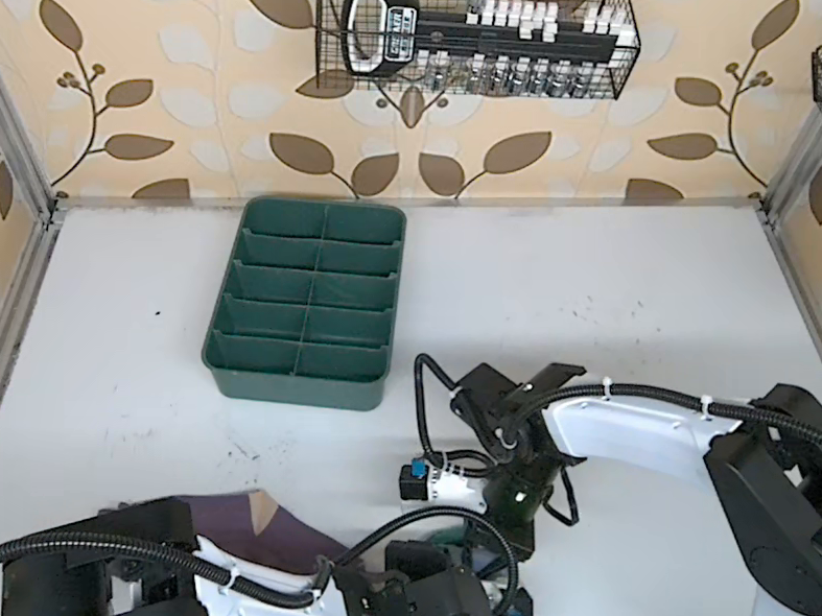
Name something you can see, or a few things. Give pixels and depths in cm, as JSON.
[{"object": "green divided plastic tray", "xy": [300, 318], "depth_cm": 100.6}]
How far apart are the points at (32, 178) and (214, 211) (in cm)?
28.7
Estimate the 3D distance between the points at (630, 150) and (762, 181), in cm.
23.9
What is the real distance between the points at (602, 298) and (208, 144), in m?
0.628
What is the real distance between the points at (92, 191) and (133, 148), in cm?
12.7
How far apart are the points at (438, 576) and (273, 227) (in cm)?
60.0
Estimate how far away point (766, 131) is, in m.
1.162
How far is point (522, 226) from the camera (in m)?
1.213
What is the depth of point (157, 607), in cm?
48.4
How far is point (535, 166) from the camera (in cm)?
120.6
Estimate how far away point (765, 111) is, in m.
1.121
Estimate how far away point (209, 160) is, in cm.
119.9
